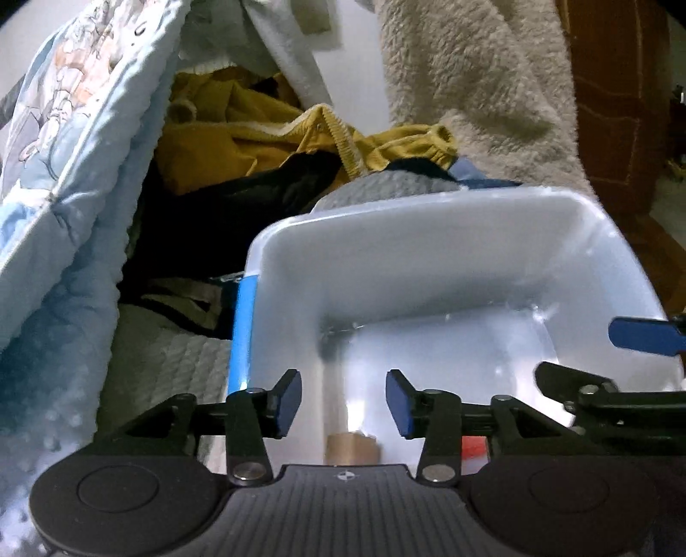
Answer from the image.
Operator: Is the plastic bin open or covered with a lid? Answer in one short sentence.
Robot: The plastic bin is open at the top.
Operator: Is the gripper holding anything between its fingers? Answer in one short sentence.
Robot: No, the gripper's fingers are apart with nothing held between them.
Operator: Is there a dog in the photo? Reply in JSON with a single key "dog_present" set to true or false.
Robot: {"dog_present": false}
Operator: I'm trying to tell which is farther from the camera, the surface at (556, 329) or the surface at (150, 487).
Robot: the surface at (556, 329)
Operator: From where this photo was taken, how far away is the surface at (203, 54)? Answer in cm.
Robot: approx. 34.5 centimeters
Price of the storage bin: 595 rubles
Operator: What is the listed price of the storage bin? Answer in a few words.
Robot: 595 rubles
